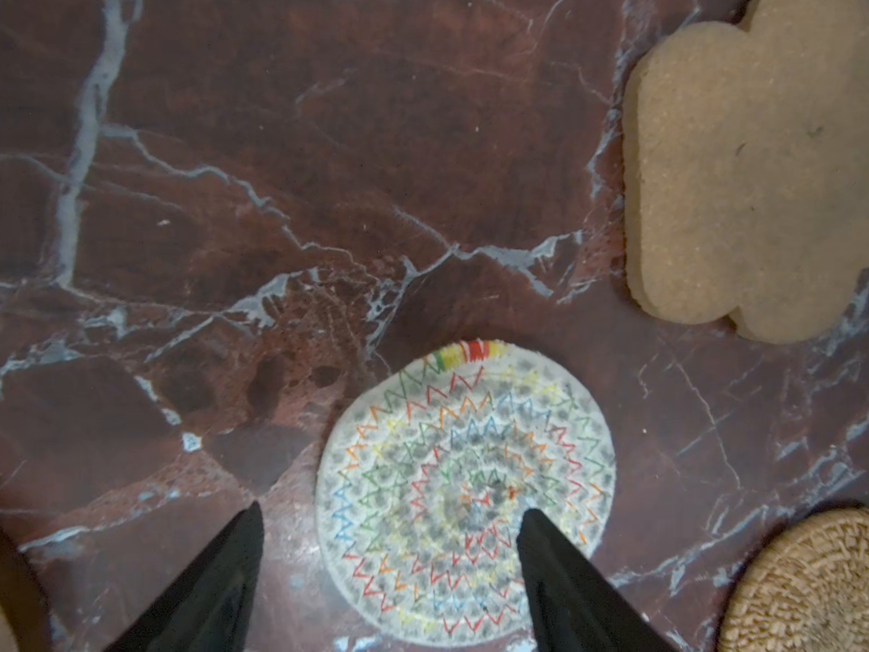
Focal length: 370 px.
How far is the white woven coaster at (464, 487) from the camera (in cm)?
12.2
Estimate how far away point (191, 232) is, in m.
0.11
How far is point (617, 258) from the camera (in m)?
0.13
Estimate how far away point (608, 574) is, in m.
0.15
